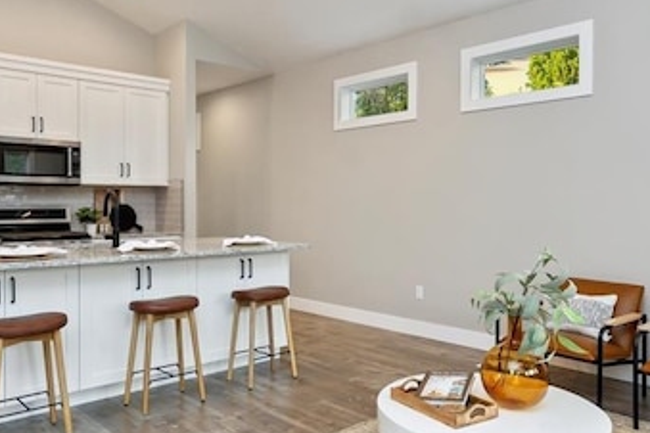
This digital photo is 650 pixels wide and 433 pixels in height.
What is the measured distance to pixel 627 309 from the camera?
4121 millimetres

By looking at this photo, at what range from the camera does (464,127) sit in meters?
5.31

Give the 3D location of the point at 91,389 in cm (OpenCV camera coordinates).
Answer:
(-148, 110, 369)

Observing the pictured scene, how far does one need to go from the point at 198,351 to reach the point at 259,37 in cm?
387

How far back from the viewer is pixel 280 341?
4833 mm

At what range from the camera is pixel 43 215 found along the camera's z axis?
5.96 m

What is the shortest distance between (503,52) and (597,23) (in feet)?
2.59

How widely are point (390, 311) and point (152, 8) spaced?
415cm

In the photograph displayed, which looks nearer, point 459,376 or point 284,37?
point 459,376

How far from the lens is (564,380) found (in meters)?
4.44

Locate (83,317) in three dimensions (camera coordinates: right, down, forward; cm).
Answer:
(-150, 62, 361)

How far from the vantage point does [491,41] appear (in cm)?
505

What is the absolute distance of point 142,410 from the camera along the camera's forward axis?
140 inches

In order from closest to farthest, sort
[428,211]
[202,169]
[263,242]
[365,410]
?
[365,410]
[263,242]
[428,211]
[202,169]

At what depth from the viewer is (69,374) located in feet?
11.7

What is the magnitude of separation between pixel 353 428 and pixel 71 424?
158 centimetres

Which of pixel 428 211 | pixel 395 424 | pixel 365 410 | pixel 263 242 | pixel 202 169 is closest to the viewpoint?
pixel 395 424

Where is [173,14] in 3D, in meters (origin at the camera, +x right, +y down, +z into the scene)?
(-1.67, -2.23, 6.37)

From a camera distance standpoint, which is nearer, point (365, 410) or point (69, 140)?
point (365, 410)

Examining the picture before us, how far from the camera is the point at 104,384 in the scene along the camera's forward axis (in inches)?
146

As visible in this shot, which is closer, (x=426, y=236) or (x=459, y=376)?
(x=459, y=376)

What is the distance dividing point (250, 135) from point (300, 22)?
2.01 m

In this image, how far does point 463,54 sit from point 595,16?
44.8 inches
